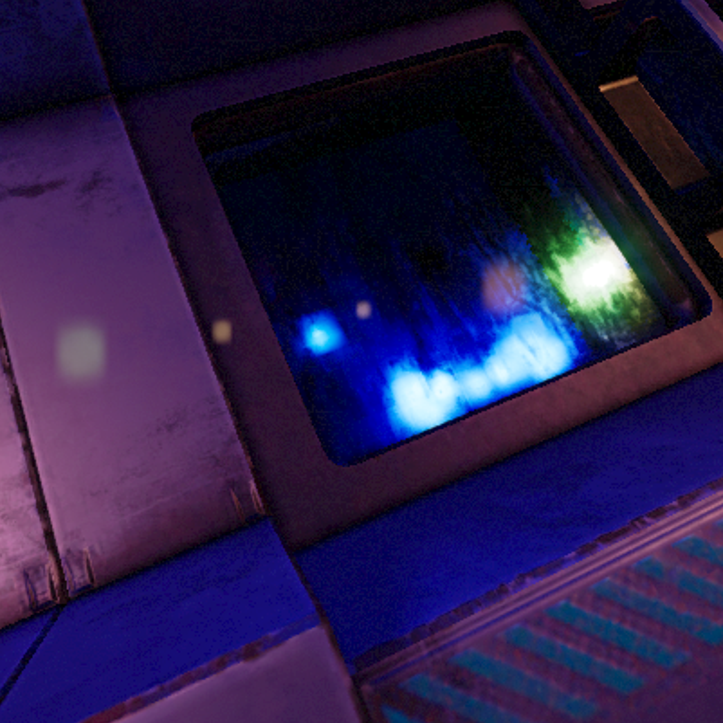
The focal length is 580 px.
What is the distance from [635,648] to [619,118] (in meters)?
1.54

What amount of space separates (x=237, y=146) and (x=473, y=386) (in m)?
1.09

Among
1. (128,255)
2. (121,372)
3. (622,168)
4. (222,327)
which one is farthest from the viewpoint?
(622,168)

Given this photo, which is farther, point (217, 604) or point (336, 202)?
point (336, 202)

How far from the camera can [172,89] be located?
5.47 feet

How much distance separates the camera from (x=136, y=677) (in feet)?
2.28

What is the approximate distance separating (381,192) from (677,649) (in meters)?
1.44

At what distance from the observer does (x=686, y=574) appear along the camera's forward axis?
36.7 inches

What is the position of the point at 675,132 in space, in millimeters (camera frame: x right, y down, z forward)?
(950, -710, 1829)

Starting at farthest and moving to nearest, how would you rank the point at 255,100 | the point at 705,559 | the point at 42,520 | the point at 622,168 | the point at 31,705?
the point at 622,168
the point at 255,100
the point at 42,520
the point at 705,559
the point at 31,705

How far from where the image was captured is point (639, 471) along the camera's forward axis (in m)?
1.14

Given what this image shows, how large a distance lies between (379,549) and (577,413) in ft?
2.26

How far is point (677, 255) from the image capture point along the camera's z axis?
1.79 meters

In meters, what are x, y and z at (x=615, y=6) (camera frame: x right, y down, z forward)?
(0.91, -1.30, 2.11)

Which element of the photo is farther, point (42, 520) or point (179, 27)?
point (179, 27)

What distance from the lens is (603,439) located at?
1388mm

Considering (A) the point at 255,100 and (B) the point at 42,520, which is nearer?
(B) the point at 42,520

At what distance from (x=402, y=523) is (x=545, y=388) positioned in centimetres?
56

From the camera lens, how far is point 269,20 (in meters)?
1.66

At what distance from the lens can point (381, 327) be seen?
1744 mm

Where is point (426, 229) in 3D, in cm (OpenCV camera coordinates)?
(20, -43, 187)

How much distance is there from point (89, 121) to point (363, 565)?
51.6 inches

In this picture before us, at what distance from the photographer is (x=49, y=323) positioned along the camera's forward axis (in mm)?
1280
